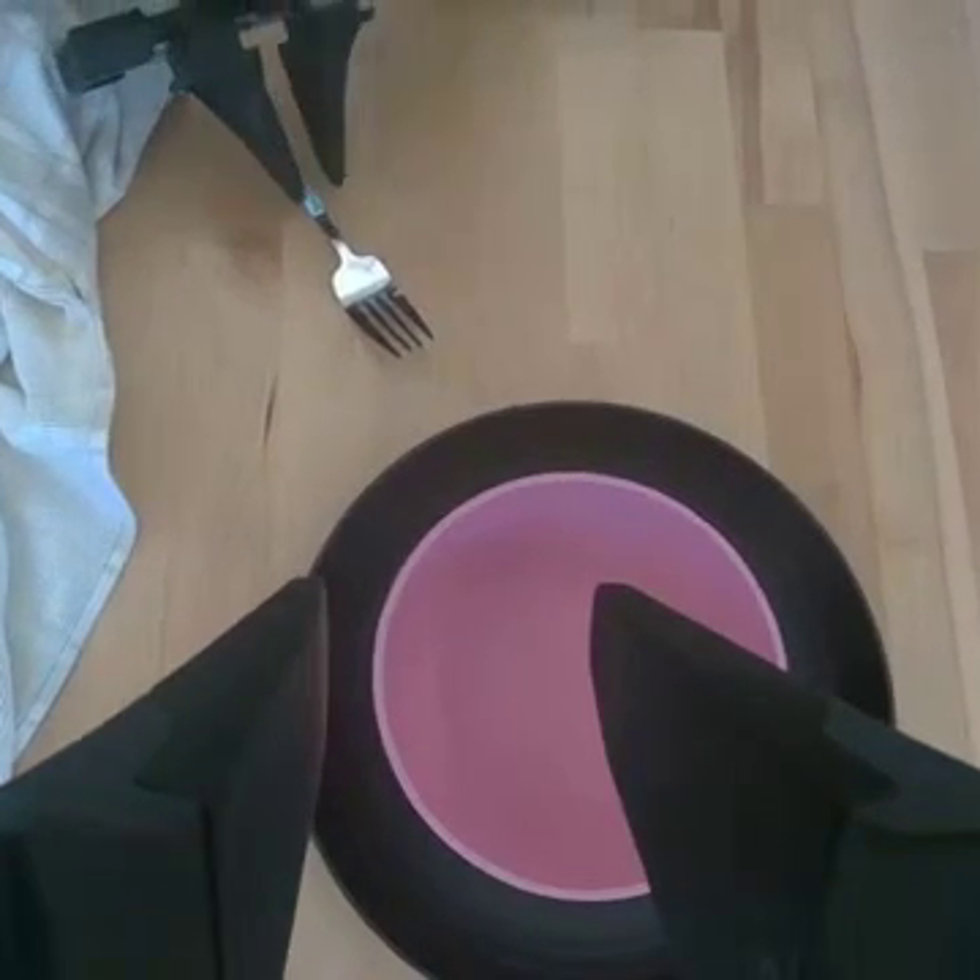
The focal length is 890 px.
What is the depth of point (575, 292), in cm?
44.3
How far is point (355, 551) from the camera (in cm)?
36.8
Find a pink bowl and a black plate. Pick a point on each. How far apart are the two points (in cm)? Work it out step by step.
Pink bowl: pixel (564, 668), depth ~ 37.9 cm
Black plate: pixel (796, 556), depth ~ 38.0 cm
Offset in the image plane ~ 11.1 cm
Depth offset = 38.0 - 37.9 = 0.1 cm
Distance = sqrt(offset in the image plane**2 + depth offset**2) = sqrt(11.1**2 + 0.1**2) = 11.1 cm
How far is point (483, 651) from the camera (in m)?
0.38
